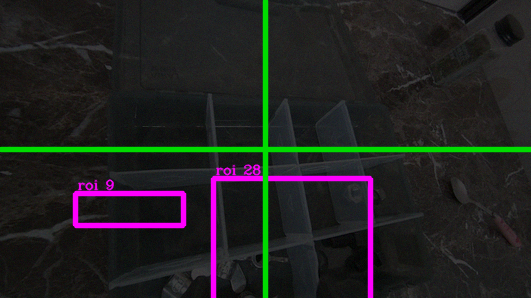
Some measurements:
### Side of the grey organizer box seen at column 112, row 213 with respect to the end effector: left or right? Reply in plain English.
The side of the gripper that the grey organizer box seen at column 112, row 213 is on is the left.

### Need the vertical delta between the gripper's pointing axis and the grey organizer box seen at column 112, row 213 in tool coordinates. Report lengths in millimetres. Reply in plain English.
For the arm to point straight at the grey organizer box seen at column 112, row 213, its up/down shift in the gripper's own frame is 4 mm up.

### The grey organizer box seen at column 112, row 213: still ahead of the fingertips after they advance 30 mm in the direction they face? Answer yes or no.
yes

